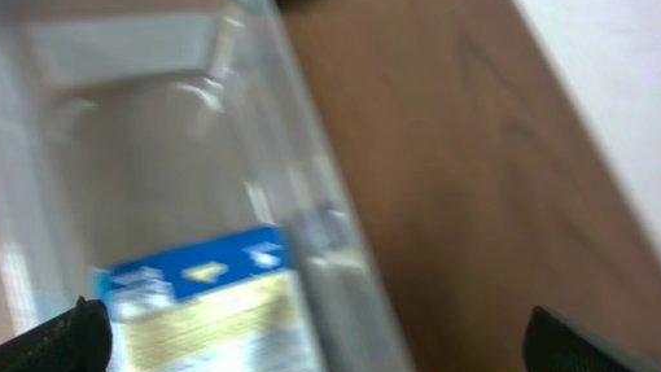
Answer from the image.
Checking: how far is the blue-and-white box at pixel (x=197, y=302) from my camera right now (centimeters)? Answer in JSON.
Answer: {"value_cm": 22.2}
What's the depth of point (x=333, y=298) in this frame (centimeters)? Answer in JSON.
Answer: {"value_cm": 23.1}
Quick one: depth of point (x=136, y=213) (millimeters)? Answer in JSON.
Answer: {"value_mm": 250}
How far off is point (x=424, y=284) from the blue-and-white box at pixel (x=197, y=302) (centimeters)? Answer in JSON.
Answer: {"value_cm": 17.2}
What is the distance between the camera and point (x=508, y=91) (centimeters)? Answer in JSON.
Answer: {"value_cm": 41.7}
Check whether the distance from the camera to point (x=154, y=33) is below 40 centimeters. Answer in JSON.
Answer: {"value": true}
